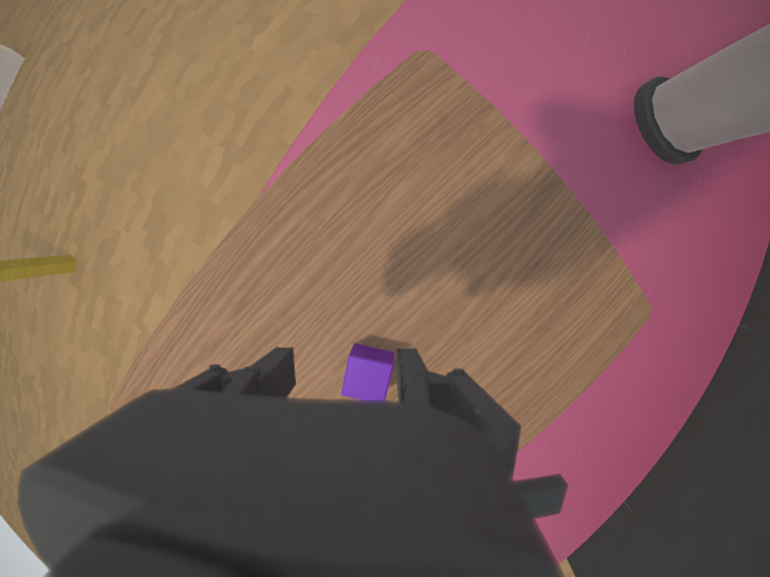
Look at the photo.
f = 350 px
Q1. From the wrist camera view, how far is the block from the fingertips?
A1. about 3 inches

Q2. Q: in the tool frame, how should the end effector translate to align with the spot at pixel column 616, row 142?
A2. right by 9 inches / up by 6 inches

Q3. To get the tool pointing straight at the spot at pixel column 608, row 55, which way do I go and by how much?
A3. right by 9 inches / up by 10 inches

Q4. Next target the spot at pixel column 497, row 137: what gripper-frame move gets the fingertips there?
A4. right by 4 inches / up by 6 inches / forward by 4 inches

